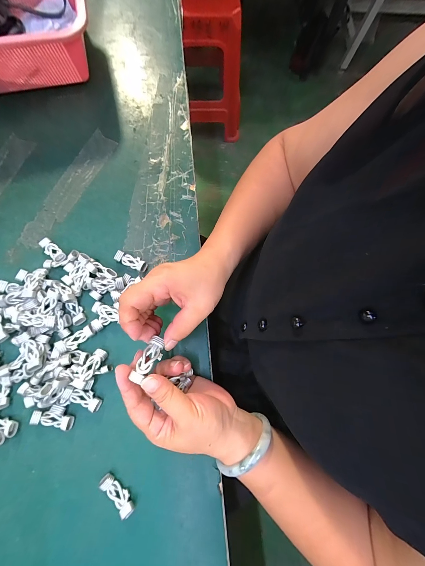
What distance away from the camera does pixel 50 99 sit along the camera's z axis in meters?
0.366

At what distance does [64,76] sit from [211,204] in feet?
2.696

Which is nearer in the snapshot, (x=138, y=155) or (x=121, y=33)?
(x=138, y=155)

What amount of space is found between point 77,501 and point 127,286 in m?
0.241

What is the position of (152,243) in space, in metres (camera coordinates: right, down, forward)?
(-0.083, -0.055, 0.322)

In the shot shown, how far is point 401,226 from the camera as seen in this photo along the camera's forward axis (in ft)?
0.512

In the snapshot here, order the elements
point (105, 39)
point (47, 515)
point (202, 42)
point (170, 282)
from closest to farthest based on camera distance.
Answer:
point (170, 282), point (47, 515), point (105, 39), point (202, 42)

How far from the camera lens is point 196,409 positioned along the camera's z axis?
0.209 metres

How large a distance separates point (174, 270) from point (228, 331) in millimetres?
168

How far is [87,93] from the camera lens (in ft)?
1.229

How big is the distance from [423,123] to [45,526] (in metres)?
0.487

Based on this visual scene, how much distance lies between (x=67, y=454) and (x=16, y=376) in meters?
0.108

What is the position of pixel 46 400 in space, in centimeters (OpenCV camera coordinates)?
(-18.4, 13.0, 25.7)

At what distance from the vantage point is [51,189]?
335mm

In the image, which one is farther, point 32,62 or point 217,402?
point 32,62

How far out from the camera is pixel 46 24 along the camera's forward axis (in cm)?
36.5

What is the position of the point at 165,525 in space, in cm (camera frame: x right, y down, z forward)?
(-5.0, 25.9, 24.9)

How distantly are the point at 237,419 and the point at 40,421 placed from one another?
221mm

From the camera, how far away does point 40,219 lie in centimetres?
32.8

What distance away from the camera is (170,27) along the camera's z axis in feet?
1.327

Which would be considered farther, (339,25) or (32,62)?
(339,25)

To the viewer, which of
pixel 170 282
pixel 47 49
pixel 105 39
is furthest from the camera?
pixel 105 39

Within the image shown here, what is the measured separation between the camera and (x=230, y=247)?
0.252 meters
